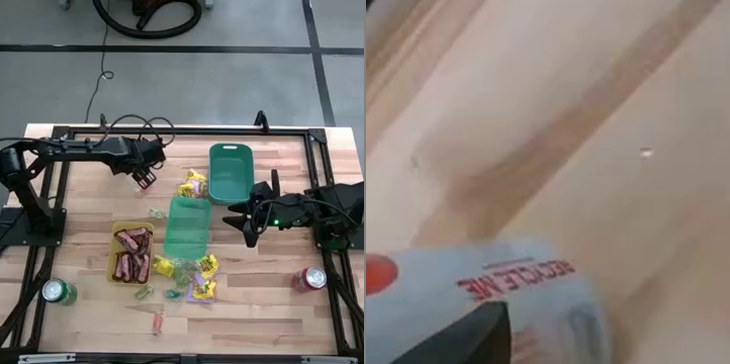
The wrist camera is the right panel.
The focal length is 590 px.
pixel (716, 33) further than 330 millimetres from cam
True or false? false
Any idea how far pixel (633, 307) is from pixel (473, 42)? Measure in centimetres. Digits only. 9.6
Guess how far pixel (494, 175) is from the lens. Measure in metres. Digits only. 0.184
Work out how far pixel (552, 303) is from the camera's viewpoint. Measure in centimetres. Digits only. 13.5
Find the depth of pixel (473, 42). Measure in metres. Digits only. 0.189
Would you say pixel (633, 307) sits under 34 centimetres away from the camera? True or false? true
